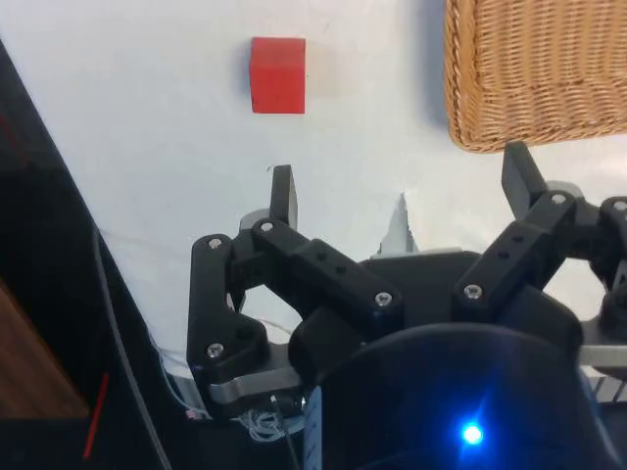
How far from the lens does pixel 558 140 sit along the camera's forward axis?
570 mm

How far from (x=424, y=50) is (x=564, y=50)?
4.93 inches

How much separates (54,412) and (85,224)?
49.2 centimetres

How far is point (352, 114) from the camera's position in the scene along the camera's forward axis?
2.004ft

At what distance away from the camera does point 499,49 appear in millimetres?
543

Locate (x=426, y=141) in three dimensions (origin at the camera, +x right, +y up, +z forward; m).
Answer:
(0.118, 0.111, 0.636)

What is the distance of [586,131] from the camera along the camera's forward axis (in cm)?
55.9

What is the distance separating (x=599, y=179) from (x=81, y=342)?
1.067 m

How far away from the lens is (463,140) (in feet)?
1.843

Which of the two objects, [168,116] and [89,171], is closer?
[168,116]

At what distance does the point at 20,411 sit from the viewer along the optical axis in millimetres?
1160

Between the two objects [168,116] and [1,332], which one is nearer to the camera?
[168,116]

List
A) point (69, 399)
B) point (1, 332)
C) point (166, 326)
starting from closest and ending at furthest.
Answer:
point (166, 326)
point (1, 332)
point (69, 399)

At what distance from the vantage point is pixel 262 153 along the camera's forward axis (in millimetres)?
648

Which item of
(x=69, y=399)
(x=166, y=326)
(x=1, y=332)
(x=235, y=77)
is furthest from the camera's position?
(x=69, y=399)

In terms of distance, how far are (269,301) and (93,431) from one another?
546 mm

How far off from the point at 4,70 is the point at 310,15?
3.899 ft

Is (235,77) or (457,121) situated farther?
(235,77)

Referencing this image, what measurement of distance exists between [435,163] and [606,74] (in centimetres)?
18.3

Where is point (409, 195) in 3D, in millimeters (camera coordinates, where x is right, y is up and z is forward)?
(108, 58, 690)

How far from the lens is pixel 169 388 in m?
1.061

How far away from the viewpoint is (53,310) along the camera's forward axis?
135.8 cm

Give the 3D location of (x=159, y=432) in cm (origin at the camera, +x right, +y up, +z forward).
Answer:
(-29.6, -35.4, 113.6)
